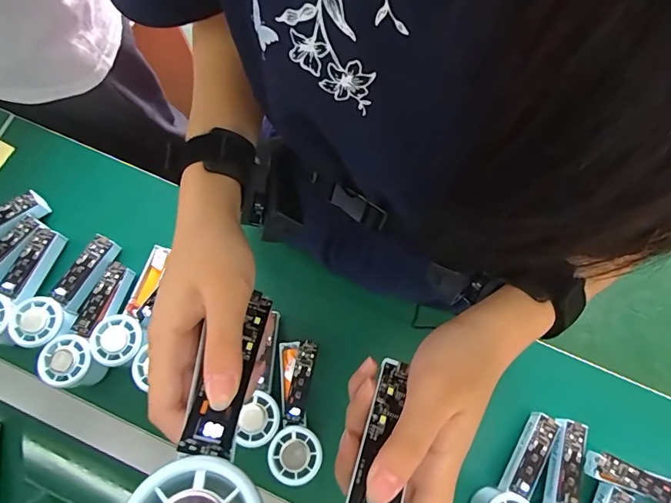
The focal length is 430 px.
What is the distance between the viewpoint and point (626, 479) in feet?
1.529

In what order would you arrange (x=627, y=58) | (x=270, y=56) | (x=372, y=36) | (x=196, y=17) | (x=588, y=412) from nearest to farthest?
(x=627, y=58)
(x=372, y=36)
(x=270, y=56)
(x=196, y=17)
(x=588, y=412)

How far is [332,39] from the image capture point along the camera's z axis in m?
0.185

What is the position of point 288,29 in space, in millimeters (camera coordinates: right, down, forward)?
(-21, -99, 191)

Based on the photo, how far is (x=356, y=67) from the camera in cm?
19.2

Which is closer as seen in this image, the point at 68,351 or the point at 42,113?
the point at 68,351

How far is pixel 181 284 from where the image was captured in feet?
0.757

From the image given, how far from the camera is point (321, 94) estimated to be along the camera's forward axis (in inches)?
8.22

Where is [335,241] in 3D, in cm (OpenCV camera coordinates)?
(0.0, -0.9, 38.6)

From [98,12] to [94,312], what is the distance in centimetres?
41.0

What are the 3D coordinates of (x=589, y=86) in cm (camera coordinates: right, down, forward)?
(8.6, -5.6, 14.6)

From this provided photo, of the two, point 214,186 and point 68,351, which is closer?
point 214,186

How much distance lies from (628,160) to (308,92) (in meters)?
0.140

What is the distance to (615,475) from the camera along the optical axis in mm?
468

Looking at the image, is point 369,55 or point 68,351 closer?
point 369,55

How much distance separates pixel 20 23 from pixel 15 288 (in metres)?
0.311

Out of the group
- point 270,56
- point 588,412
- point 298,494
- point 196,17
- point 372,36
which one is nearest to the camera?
point 372,36

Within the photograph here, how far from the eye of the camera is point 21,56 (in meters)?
0.533

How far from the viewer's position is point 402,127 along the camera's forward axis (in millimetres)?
210

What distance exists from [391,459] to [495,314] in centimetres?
9.8

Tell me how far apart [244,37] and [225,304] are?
14.1cm

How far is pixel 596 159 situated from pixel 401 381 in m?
0.144

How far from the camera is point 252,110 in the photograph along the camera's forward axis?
311mm
